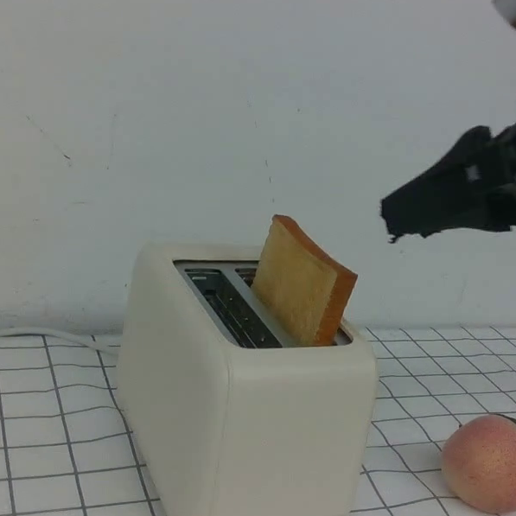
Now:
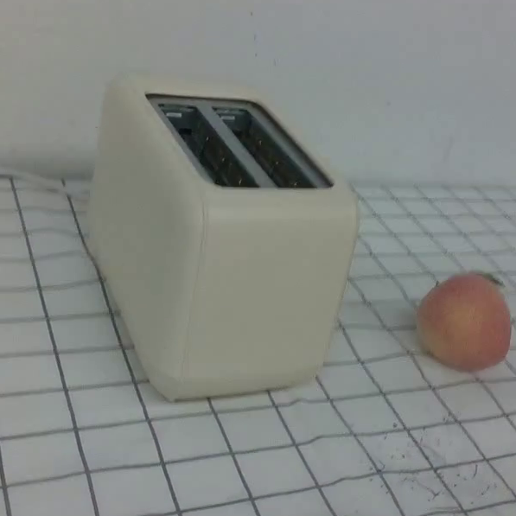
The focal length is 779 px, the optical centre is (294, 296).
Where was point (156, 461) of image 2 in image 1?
out of view
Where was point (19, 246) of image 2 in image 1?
[50, 402]
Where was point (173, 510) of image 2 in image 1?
out of view
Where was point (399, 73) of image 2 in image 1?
hidden
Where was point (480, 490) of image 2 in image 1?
out of view
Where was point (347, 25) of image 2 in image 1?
[358, 182]
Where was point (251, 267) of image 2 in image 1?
[274, 418]
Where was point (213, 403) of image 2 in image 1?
out of view
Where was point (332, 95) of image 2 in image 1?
[347, 246]
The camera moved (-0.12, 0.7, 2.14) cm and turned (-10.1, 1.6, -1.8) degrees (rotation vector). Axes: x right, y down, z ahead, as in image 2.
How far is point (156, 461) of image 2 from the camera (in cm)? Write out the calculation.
Match in image 1: out of view, so can't triangulate
Depth by eye ≈ 51.3 cm
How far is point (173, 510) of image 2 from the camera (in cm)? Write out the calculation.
Match in image 1: out of view, so can't triangulate
Depth by eye ≈ 48.3 cm
